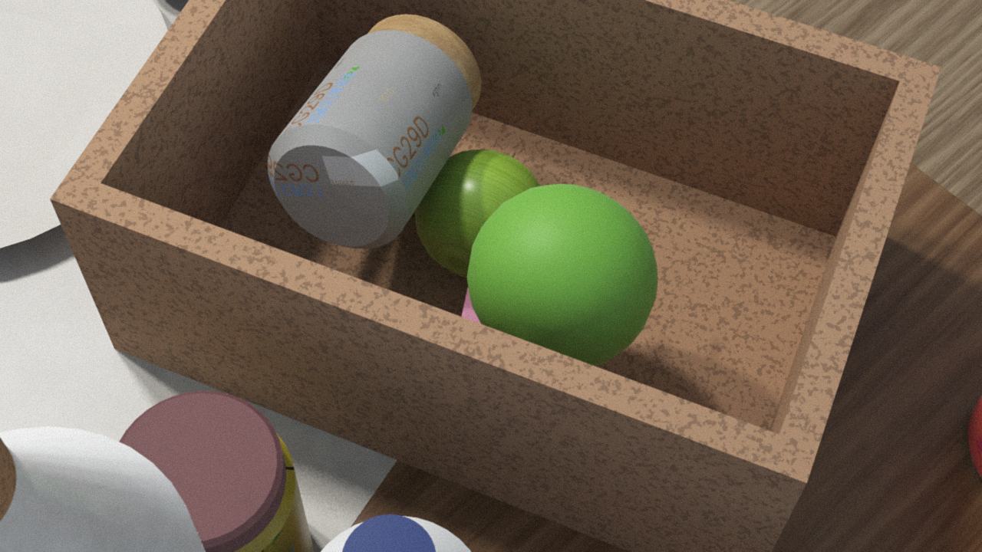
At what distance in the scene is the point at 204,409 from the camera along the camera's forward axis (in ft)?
1.717

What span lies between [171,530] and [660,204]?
390 millimetres

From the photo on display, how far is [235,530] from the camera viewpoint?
0.500 m

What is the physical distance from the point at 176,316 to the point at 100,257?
0.131 ft

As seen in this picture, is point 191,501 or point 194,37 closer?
point 191,501

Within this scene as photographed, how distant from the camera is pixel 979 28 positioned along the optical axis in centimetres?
181.1

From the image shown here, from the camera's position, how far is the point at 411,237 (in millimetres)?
684

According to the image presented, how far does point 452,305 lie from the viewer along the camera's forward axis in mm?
665

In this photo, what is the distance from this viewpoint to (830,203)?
67.0 cm

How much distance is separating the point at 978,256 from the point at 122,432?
406 millimetres

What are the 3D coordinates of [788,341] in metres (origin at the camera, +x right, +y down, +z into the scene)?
(0.136, 0.030, 0.658)

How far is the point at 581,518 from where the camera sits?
1.966 feet

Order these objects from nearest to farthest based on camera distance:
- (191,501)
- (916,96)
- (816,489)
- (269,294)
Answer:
(191,501), (269,294), (916,96), (816,489)

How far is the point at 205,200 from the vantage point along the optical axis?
2.156ft

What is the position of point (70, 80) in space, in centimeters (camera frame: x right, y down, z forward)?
(-21.2, -9.9, 72.8)

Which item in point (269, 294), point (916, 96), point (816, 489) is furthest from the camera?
point (816, 489)

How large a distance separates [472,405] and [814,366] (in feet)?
0.423

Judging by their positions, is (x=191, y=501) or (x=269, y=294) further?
(x=269, y=294)

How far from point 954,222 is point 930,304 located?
0.050 m

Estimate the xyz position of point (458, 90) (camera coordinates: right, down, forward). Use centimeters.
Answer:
(-1.4, -8.1, 62.7)

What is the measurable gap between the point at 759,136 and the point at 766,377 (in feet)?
0.357

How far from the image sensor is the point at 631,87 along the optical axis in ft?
2.161
